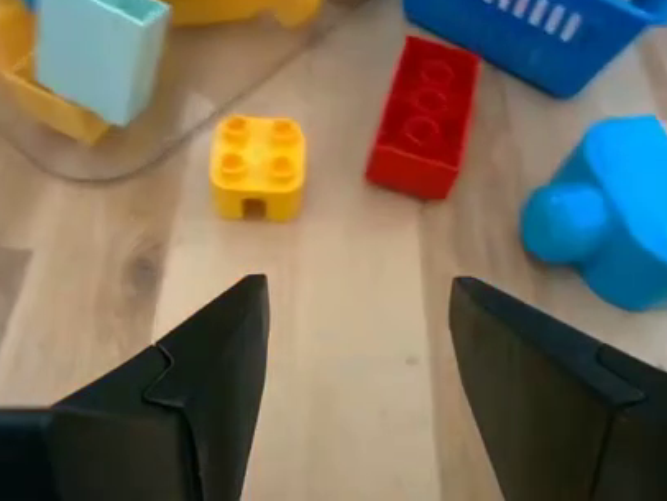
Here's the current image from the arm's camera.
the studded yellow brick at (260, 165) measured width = 3.2 cm
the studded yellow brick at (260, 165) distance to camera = 18.0 cm
